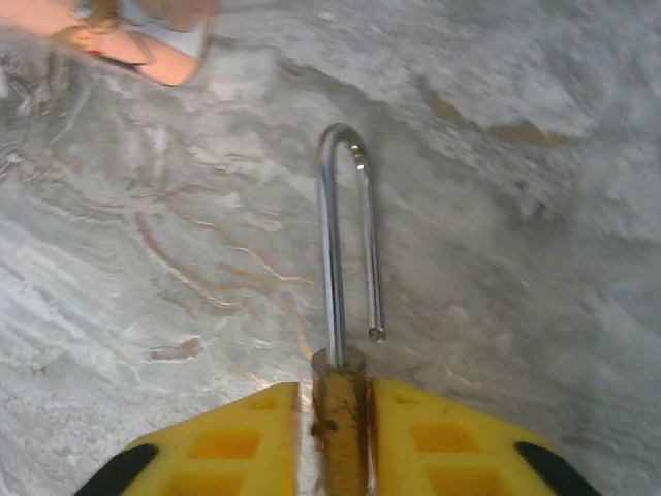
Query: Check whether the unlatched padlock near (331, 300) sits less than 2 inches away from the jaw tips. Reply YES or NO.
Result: YES
